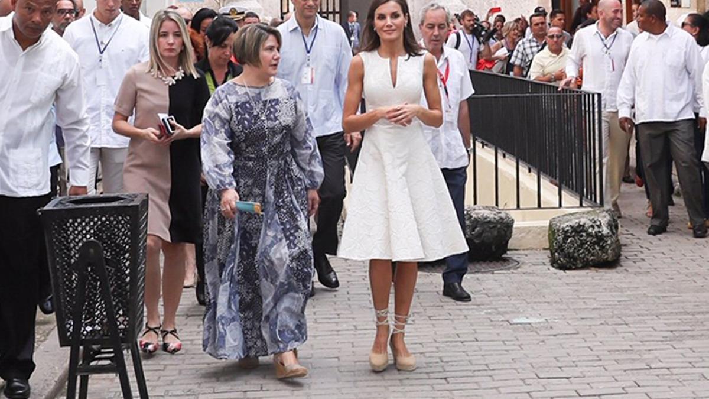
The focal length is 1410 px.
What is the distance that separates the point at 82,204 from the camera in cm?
623

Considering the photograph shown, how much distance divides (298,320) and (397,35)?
63.0 inches

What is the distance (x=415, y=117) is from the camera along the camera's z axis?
7.56 m

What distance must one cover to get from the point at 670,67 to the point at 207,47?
15.2 feet

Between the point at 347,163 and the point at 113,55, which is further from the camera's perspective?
the point at 347,163

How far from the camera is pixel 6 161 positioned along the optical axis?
266 inches

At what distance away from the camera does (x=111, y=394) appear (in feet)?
23.9

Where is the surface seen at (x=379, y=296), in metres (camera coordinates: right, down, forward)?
(0.13, 0.52, 7.55)

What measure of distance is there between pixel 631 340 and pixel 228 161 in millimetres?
2604

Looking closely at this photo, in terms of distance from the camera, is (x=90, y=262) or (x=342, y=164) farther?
(x=342, y=164)

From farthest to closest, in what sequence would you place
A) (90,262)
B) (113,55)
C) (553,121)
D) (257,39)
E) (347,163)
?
(347,163), (553,121), (113,55), (257,39), (90,262)

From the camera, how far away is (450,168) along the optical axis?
9.33 metres

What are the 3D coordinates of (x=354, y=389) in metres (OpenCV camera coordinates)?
(0.00, 0.97, 7.21)

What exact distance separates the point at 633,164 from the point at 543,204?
13.6 feet

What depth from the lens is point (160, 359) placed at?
7.97 meters

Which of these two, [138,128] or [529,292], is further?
[529,292]

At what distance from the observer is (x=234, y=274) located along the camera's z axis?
7391 millimetres

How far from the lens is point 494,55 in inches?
854

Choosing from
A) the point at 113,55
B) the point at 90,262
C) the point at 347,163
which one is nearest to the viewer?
the point at 90,262

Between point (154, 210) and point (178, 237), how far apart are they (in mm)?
210

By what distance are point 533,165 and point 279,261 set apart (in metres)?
6.40

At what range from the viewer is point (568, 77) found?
44.2ft

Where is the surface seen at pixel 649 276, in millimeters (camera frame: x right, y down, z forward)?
(2127, 558, 10188)
